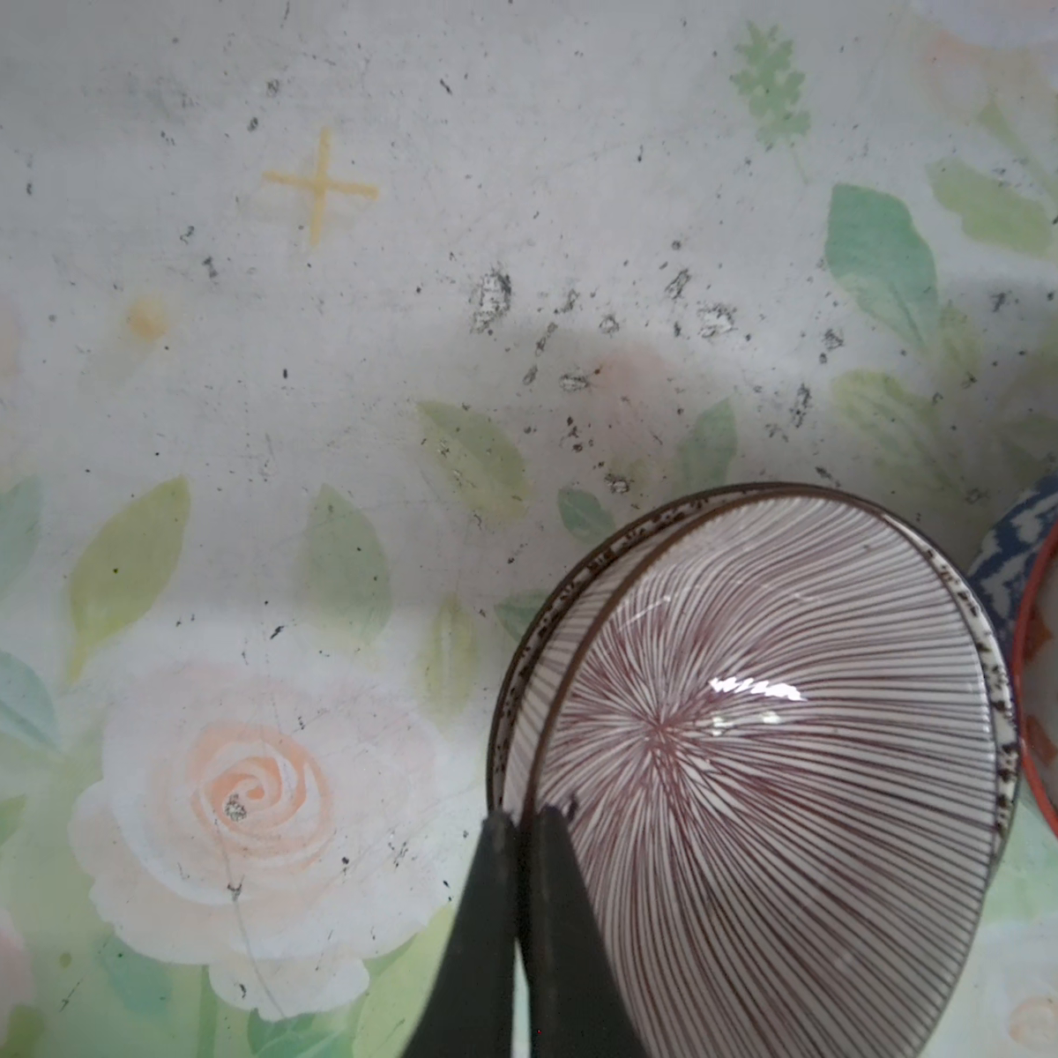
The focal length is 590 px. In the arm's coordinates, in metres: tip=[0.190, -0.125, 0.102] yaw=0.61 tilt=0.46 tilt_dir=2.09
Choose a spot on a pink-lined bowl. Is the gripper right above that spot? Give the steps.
Pink-lined bowl: pixel (755, 733)
Where the gripper would land: (507, 679)
Gap right in the picture ~ 0.057 m
Gap up in the picture ~ 0.002 m
Picture right, in the arm's axes = (cos(yaw), sin(yaw)) = (cos(0.61), sin(0.61)) = (0.820, 0.573)
Picture up, in the arm's axes = (-sin(yaw), cos(yaw)) = (-0.573, 0.820)
Move = gap right * picture right + gap up * picture up = 0.057 * (0.820, 0.573) + 0.002 * (-0.573, 0.820) = (0.046, 0.034) m
New position = tip + move = (0.190, -0.125) + (0.046, 0.034) = (0.236, -0.091) m
Distance to move = sqrt(0.046**2 + 0.034**2) = 0.057 m
Lined up (within 0.02 m)? 0.057 >= 0.02, so no
